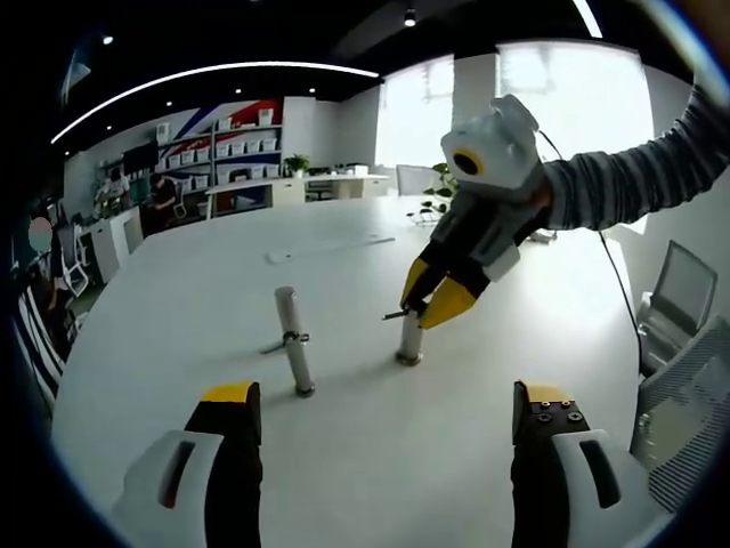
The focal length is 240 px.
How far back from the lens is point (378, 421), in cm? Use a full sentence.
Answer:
The depth of point (378, 421) is 16.7 centimetres.
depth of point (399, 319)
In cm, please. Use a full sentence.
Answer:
In this image, the depth of point (399, 319) is roughly 29.3 centimetres.
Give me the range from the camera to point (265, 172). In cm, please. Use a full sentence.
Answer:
Looking through the camera, point (265, 172) is about 430.1 centimetres away.
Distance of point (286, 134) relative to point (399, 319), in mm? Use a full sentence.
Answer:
In the real scene, point (399, 319) and point (286, 134) are separated by 5471 millimetres, point to point.
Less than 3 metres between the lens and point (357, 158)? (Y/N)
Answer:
N
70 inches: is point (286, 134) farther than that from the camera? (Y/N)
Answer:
Y
